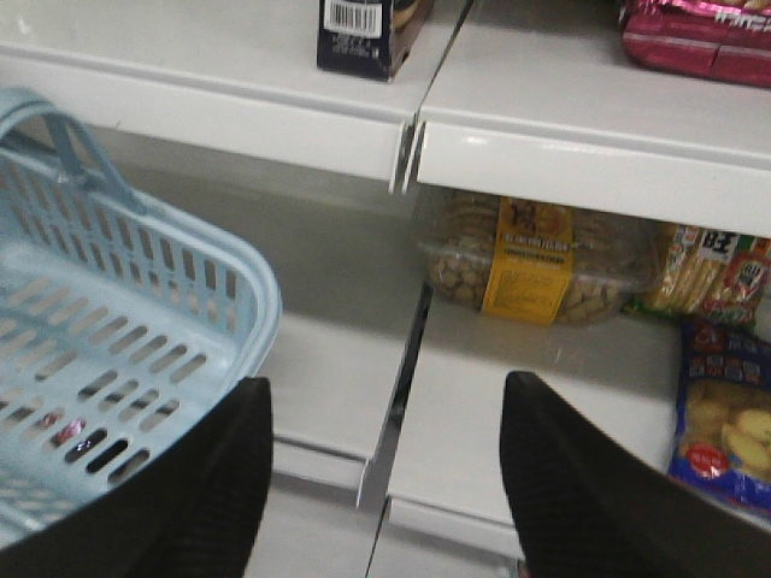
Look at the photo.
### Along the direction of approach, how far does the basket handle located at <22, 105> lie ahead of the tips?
about 19.8 centimetres

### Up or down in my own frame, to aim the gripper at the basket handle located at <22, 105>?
up

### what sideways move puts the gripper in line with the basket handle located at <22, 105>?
left 17.4 centimetres

